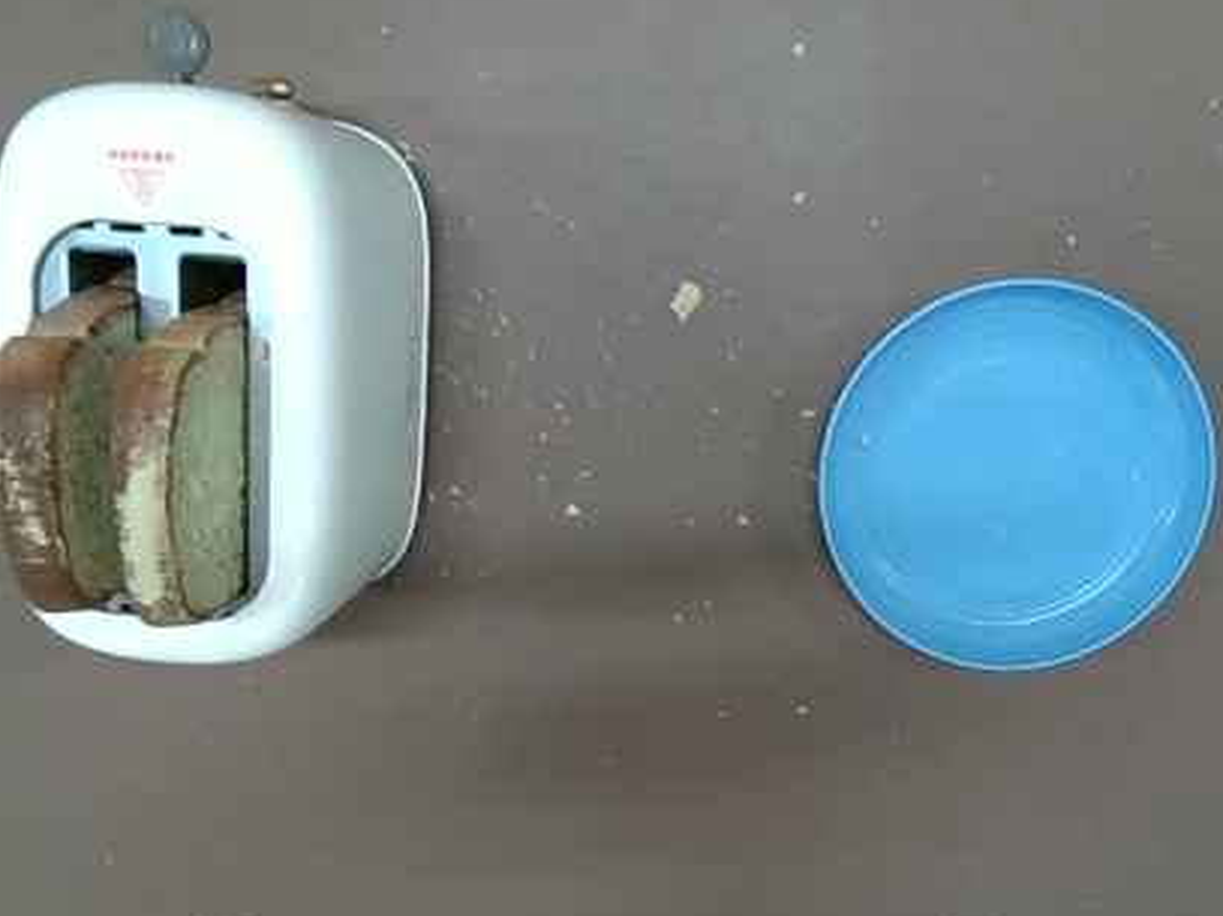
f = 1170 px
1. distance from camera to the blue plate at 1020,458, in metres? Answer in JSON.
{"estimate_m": 0.596}
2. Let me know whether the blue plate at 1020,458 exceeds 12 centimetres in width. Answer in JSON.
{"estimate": true}
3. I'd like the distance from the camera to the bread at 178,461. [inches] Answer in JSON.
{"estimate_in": 15.0}
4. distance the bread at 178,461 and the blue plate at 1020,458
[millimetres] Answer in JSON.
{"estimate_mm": 402}
